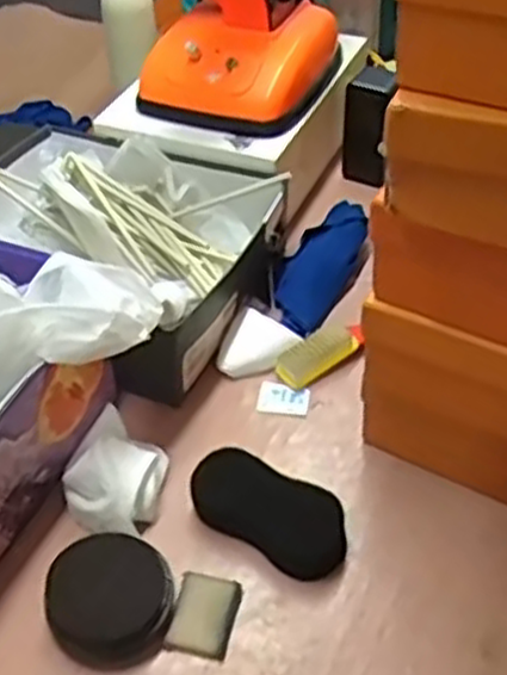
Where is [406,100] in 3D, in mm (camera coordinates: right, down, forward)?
(87, -136, 506)

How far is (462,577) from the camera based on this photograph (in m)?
0.694

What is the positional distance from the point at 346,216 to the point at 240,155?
0.126 m

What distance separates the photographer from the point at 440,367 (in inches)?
25.82

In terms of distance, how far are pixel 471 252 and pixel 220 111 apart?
16.63 inches

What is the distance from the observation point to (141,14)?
3.454ft

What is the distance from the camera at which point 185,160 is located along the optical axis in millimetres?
924

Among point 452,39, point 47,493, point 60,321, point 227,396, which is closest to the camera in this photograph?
point 452,39

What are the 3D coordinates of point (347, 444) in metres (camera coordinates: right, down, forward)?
(0.081, 0.091, 0.788)

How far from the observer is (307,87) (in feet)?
3.381

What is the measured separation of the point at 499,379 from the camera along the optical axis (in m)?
0.631

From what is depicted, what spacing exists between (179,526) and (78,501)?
85 millimetres

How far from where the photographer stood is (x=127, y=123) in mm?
952

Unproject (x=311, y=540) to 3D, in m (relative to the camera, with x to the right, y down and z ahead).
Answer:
(0.044, 0.155, 0.702)

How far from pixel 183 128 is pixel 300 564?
0.470 m

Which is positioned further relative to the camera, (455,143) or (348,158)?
(348,158)

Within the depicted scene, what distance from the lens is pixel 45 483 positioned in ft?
2.392

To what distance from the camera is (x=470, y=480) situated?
2.416 ft

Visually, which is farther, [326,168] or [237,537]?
[326,168]

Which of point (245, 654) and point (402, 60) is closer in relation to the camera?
point (402, 60)

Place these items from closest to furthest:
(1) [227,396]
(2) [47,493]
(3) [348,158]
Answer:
(2) [47,493], (1) [227,396], (3) [348,158]

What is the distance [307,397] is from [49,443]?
0.238 metres

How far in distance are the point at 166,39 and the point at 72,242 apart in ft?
0.793
